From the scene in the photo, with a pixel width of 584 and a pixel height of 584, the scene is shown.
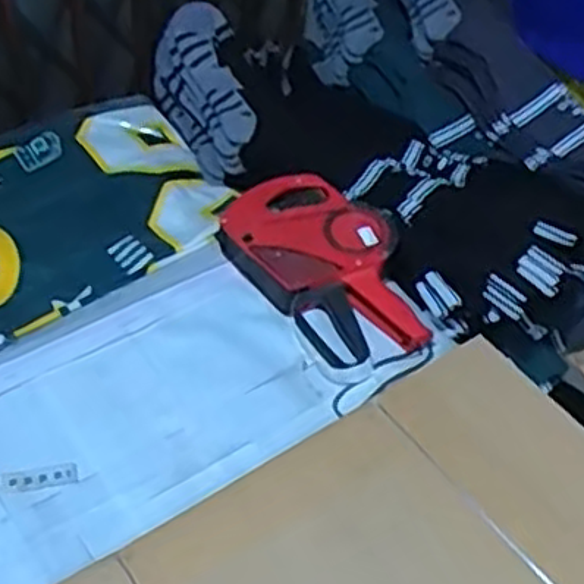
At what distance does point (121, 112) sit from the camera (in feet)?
3.474

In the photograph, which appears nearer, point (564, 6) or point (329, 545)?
point (329, 545)

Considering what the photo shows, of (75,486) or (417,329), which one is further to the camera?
(417,329)

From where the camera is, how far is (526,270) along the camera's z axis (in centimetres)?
87.6

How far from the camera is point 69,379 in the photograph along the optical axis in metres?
0.794

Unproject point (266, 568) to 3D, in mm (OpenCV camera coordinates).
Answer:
(-19, 209, 672)

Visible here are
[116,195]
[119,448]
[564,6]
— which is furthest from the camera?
[564,6]

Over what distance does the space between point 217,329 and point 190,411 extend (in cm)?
9.9

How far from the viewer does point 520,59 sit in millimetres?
1125

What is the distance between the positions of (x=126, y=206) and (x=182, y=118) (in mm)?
161

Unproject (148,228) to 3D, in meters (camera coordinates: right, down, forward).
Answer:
(-0.148, -0.065, 0.942)

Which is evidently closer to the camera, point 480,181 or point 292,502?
point 292,502

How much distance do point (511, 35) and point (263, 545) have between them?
2.375 ft

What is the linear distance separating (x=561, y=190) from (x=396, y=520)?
51.4cm

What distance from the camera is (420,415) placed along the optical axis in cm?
84.8

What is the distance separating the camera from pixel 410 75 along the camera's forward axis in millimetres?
1121

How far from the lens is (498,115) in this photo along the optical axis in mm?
1090

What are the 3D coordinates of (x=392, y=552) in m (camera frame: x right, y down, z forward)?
(0.076, 0.196, 0.674)

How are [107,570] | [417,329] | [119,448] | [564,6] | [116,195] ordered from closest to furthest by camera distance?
[107,570] → [119,448] → [417,329] → [116,195] → [564,6]

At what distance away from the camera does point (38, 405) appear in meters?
0.770

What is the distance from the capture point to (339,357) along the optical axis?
2.751 feet

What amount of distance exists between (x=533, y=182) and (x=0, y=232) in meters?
0.583

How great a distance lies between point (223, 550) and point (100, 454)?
0.138 meters
